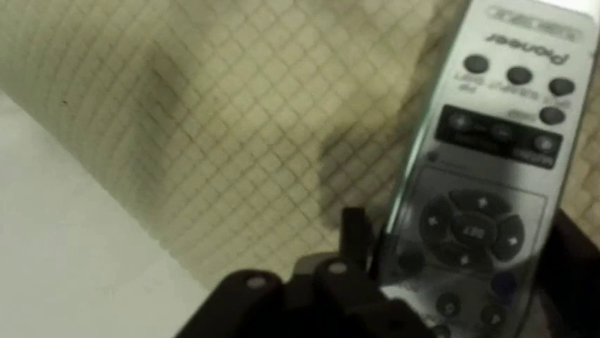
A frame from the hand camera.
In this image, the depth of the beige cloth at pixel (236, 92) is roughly 16.8 centimetres.
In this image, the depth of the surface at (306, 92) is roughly 16.2 centimetres.
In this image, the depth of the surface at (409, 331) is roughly 9.1 centimetres.
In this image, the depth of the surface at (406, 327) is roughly 9.2 centimetres.
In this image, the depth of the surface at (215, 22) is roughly 16.5 centimetres.
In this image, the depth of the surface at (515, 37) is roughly 13.8 centimetres.
